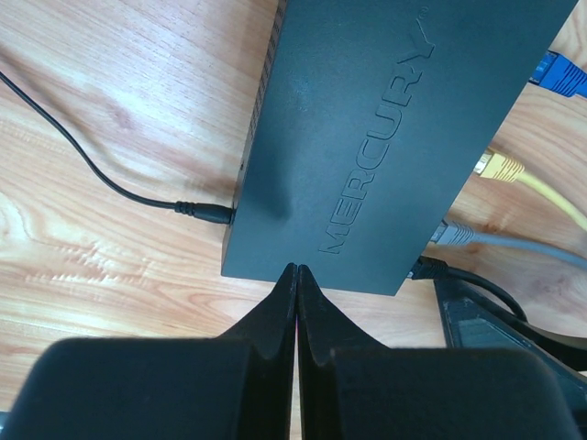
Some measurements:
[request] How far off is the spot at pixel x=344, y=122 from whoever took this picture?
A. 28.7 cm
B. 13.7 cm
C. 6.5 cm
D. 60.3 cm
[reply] B. 13.7 cm
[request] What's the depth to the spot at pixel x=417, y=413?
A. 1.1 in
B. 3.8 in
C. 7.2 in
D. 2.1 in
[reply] A. 1.1 in
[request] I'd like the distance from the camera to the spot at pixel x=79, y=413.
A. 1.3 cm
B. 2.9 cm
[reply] B. 2.9 cm
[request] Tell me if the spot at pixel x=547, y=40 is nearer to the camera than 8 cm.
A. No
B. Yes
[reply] A. No
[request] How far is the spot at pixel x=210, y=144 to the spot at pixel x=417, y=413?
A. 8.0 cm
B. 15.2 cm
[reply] B. 15.2 cm
